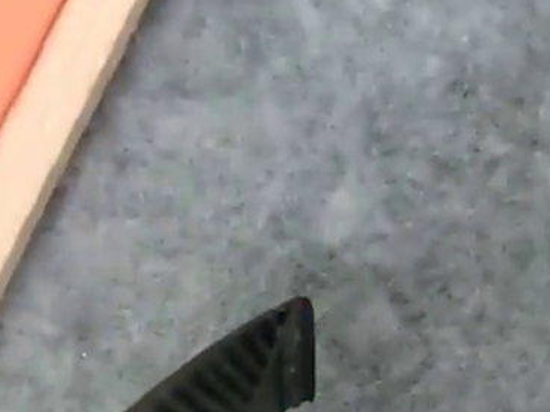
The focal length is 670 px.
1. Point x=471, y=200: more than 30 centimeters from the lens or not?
no
